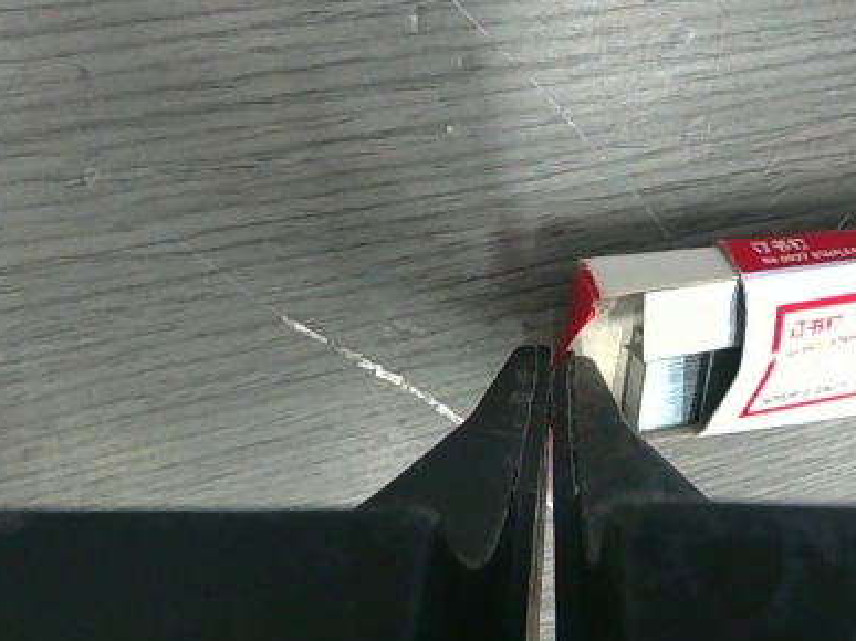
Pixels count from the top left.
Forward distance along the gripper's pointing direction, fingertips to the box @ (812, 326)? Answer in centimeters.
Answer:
0.7 cm
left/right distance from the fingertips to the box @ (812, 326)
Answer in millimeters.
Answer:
Right 47 mm
